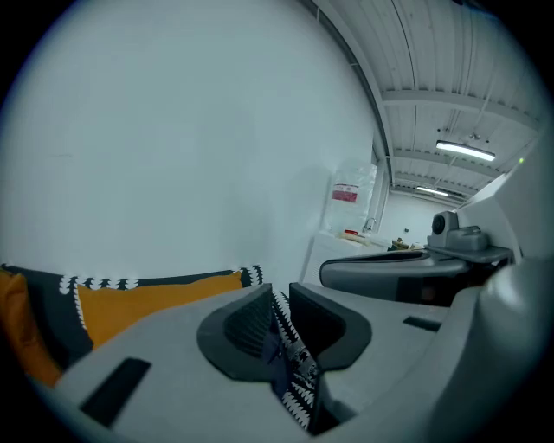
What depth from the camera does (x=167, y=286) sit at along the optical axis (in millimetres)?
291

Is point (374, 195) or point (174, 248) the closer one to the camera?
point (174, 248)

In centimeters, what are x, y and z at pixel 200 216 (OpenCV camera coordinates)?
(-26.8, -1.3, 40.6)

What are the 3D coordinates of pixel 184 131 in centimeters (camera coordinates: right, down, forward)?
(-28.8, -27.2, 30.3)

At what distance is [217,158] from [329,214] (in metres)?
0.718

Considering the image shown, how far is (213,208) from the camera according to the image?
0.430 m

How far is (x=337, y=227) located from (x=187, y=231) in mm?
780

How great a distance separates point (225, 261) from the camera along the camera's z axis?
50.8 cm

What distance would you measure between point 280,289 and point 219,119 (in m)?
0.953

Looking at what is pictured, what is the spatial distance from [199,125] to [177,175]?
17.7 cm

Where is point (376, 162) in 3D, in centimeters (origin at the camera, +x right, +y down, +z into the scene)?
(241.3, -145.2, 265.0)

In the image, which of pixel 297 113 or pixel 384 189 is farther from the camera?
pixel 384 189

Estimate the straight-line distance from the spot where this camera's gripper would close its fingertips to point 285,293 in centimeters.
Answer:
89.2

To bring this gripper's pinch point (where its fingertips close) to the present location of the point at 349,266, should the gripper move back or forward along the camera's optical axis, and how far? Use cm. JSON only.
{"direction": "back", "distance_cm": 2.1}

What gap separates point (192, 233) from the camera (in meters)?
0.398

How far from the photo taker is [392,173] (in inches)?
138.15

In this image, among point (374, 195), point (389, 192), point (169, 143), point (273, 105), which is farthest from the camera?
point (389, 192)

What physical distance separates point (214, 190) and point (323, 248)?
68.3 centimetres

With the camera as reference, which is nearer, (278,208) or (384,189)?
(278,208)

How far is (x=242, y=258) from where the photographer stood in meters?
0.563

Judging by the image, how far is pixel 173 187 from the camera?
32.8 centimetres

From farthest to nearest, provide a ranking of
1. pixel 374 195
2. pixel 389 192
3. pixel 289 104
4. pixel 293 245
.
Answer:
pixel 389 192
pixel 374 195
pixel 293 245
pixel 289 104

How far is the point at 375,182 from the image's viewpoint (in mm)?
2829

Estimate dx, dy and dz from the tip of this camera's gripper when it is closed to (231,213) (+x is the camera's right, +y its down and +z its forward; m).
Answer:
(-0.189, -0.081, 0.372)

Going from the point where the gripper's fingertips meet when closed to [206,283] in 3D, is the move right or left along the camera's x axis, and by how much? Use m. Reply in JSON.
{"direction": "left", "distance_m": 0.242}

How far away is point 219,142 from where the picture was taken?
0.384 meters

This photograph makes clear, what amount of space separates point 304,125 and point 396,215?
6.072 metres
